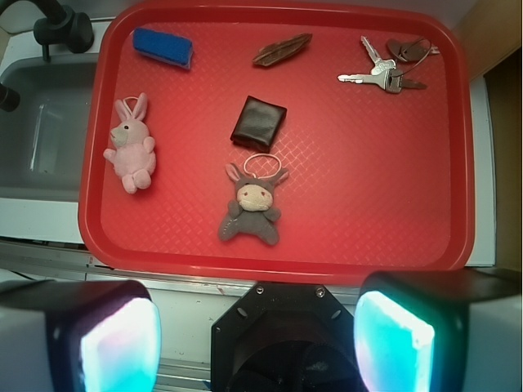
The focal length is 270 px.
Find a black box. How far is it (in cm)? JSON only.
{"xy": [258, 122], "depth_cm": 27.5}
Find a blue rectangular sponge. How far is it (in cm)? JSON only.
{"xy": [163, 47], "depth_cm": 29.5}
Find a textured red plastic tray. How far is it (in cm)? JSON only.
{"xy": [393, 220], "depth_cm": 28.2}
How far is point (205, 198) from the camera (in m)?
0.291
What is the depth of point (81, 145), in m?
0.306
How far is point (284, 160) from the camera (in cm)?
29.1
